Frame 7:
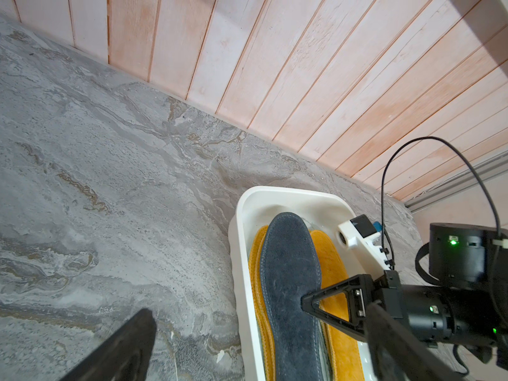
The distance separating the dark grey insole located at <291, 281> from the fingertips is 20.1 cm.
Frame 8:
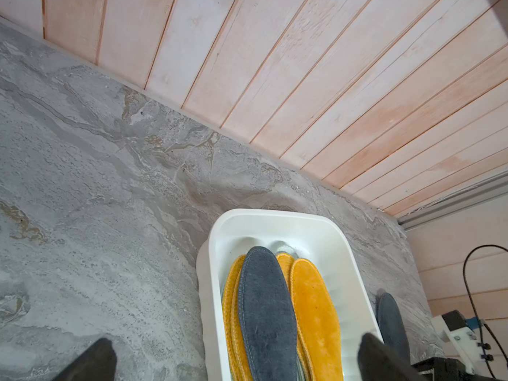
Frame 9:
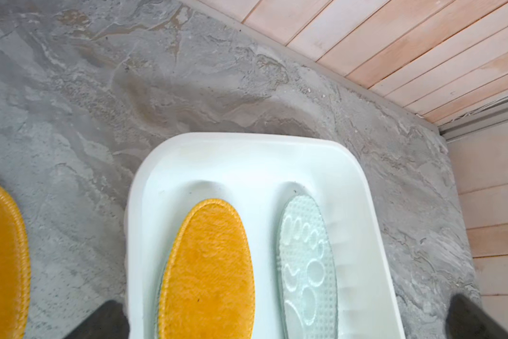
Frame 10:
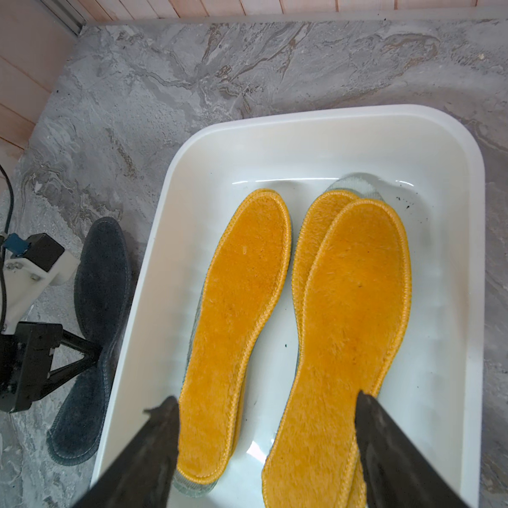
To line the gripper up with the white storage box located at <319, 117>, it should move 3.7 cm to the right and 7.5 cm up.
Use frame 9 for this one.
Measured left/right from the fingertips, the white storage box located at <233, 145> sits 4.4 cm to the left.
